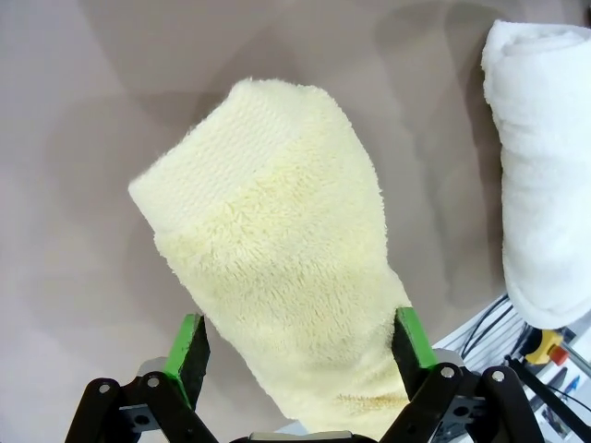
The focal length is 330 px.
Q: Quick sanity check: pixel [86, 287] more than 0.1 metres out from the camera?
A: yes
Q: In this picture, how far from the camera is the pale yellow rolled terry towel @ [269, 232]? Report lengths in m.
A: 0.106
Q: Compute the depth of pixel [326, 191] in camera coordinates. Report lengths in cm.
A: 11.0
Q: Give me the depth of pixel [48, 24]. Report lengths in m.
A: 0.106
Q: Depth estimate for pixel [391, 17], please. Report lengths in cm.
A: 14.7
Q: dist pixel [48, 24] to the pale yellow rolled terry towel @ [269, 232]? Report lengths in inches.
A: 5.8
